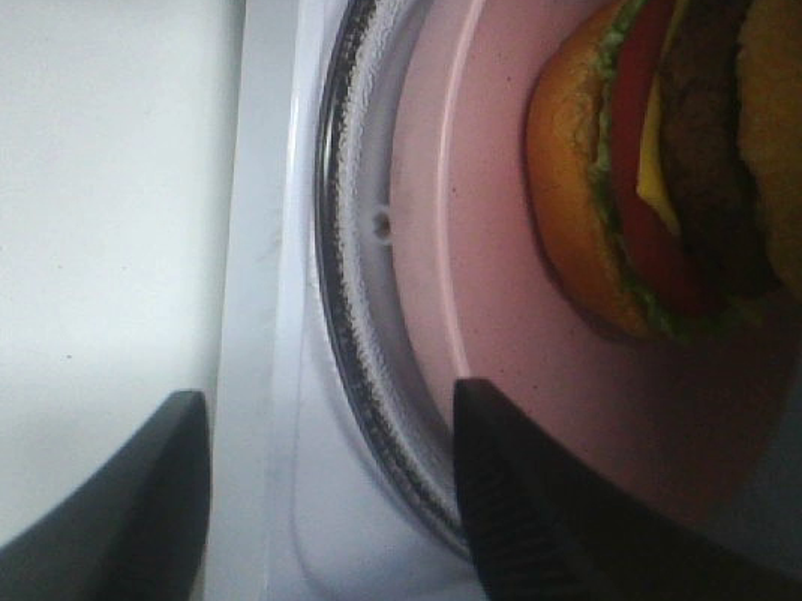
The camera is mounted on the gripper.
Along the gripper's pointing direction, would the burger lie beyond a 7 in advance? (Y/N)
N

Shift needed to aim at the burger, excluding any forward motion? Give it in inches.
Right: 3.5 in, up: 1.0 in

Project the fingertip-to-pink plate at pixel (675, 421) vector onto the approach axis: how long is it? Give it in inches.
4.4 in

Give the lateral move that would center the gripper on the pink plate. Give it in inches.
Right: 4.7 in

